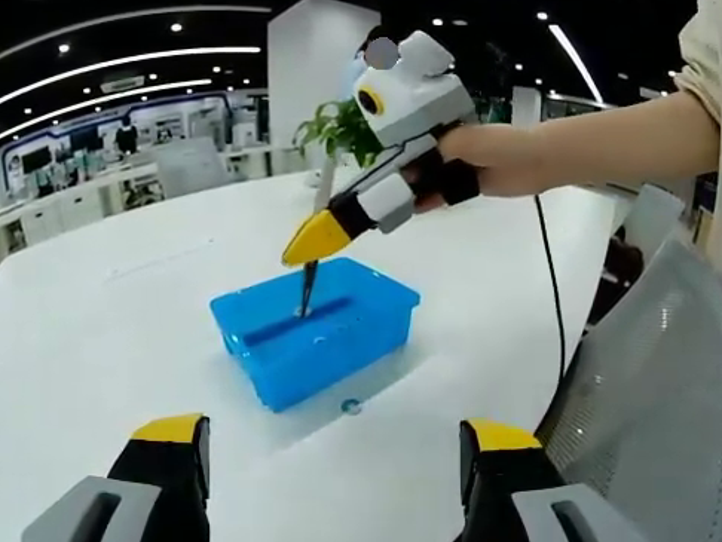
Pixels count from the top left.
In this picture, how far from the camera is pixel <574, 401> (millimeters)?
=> 228 mm.
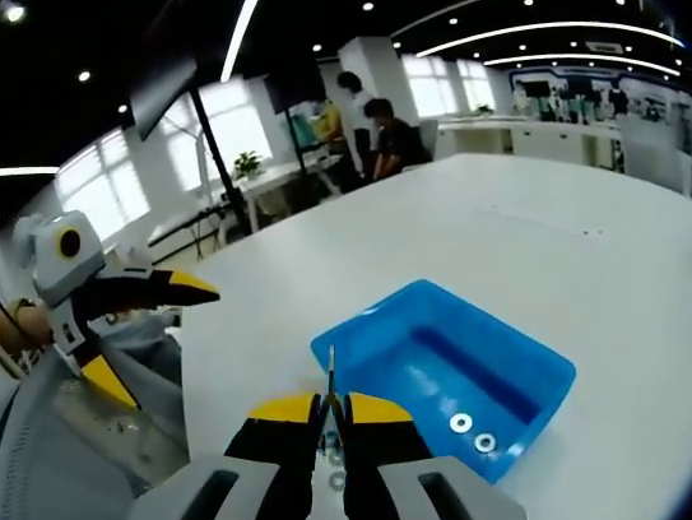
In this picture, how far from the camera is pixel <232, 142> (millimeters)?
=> 3426 mm.
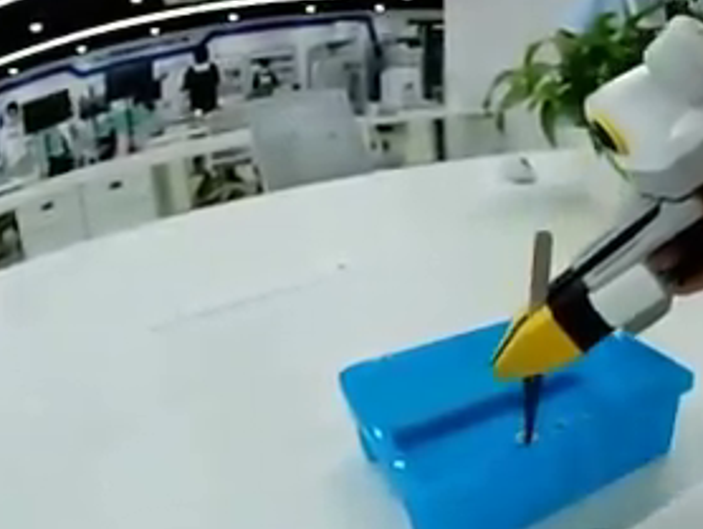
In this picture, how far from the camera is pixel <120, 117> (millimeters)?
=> 4660 mm.
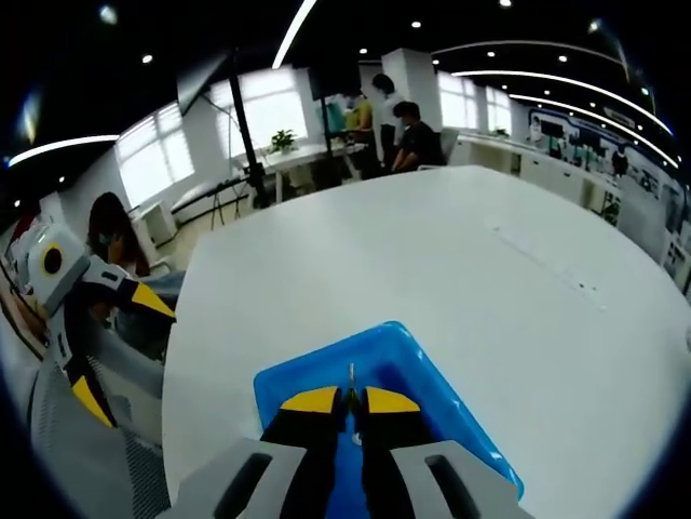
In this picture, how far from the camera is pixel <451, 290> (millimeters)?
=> 269 mm.
